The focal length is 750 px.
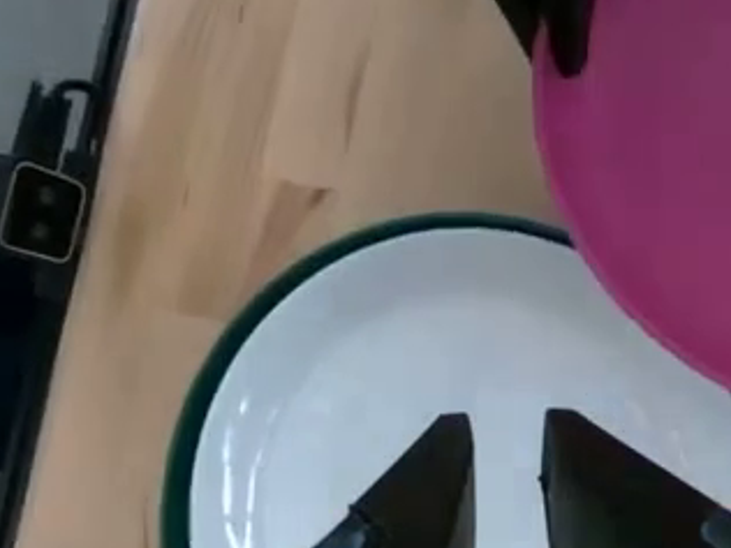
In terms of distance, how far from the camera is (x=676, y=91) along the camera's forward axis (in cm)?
25.1

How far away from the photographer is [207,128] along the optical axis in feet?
1.30

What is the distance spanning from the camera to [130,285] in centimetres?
39.6

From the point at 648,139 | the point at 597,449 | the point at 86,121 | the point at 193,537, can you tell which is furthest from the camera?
the point at 86,121

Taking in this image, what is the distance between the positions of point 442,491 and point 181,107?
360mm

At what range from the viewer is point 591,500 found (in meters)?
0.08

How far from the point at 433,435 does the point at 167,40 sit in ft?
1.21

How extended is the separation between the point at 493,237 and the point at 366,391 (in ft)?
0.30

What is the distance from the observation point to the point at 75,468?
390 mm

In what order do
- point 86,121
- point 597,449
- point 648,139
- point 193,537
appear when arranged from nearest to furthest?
point 597,449 < point 648,139 < point 193,537 < point 86,121

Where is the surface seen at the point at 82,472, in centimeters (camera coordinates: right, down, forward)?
(-14.3, 10.2, 38.8)

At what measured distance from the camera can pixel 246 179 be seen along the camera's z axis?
15.03 inches

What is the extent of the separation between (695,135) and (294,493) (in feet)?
0.73

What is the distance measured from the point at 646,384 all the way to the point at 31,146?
31.0cm

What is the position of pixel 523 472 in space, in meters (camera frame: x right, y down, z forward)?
(0.068, 0.084, 0.308)

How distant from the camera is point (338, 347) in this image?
0.35 metres

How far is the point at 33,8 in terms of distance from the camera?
1.40 m

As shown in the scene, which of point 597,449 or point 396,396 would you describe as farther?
point 396,396

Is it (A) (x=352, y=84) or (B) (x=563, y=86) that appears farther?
(A) (x=352, y=84)

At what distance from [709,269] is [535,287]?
3.57 inches

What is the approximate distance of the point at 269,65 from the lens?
38.8 centimetres

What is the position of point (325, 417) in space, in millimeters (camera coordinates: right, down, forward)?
(-18, 66, 344)

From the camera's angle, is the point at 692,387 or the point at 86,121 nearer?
the point at 692,387
